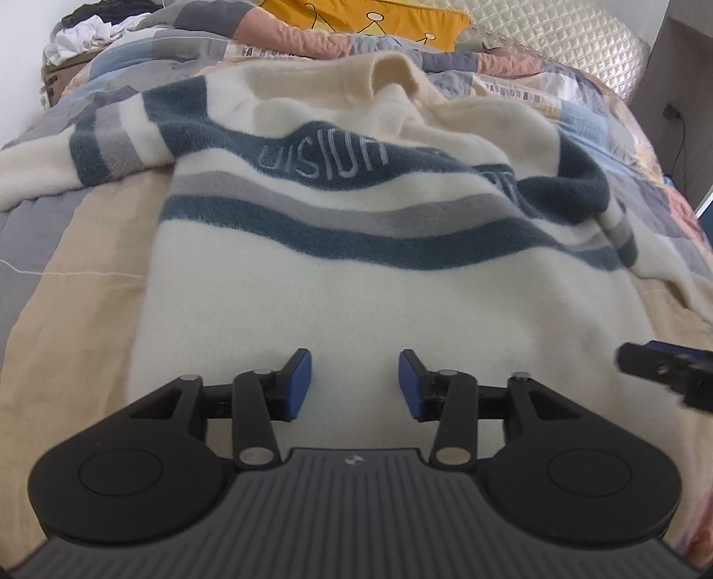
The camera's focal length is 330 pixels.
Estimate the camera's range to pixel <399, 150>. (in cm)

29.4

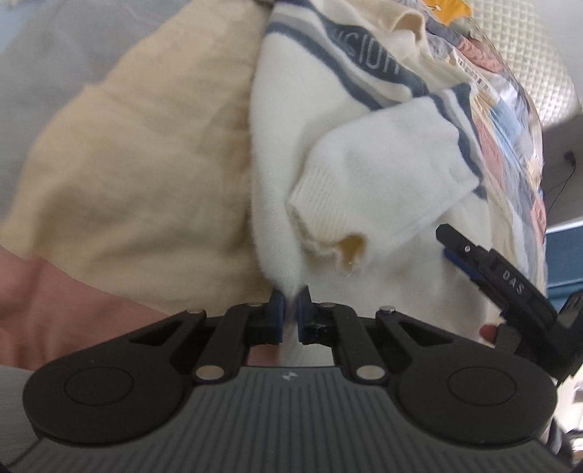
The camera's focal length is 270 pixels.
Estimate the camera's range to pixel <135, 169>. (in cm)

16.2

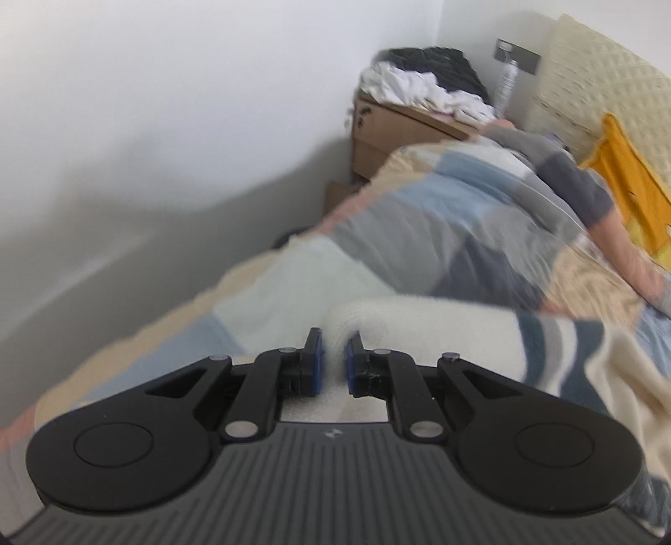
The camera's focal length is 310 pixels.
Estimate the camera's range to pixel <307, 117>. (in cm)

85.9

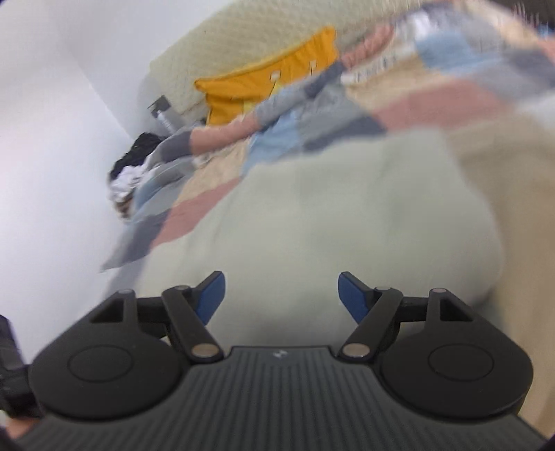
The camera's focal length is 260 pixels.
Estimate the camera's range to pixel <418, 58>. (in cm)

54.1

